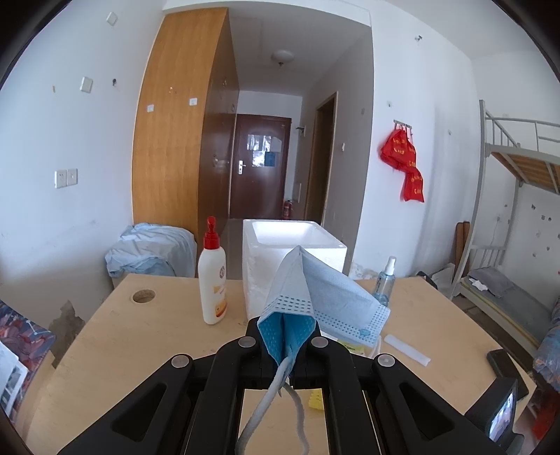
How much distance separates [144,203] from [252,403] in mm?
1695

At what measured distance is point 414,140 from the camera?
1442mm

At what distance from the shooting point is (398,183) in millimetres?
1559

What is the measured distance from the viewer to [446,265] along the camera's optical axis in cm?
185.5

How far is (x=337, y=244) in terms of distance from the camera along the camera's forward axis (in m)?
0.38

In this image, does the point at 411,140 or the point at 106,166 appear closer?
the point at 106,166

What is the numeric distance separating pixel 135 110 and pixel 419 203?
99.59 inches

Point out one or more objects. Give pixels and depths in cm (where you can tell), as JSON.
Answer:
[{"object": "white foam box", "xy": [291, 242]}, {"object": "folded blue face mask", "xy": [315, 291], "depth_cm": 13.8}]

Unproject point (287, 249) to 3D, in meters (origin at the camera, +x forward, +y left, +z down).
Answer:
(0.341, -0.010, 0.009)

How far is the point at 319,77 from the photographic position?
246.1cm

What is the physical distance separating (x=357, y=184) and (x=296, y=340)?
179.2cm

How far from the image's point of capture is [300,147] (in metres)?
3.55

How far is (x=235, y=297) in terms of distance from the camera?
0.47 meters

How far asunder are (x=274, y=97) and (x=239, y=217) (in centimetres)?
245.7

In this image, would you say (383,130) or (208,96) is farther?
(383,130)

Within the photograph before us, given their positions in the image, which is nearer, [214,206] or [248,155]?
[214,206]

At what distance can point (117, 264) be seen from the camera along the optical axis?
1.05m

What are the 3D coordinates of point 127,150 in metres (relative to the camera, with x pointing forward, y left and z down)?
(1.198, 1.154, -0.699)
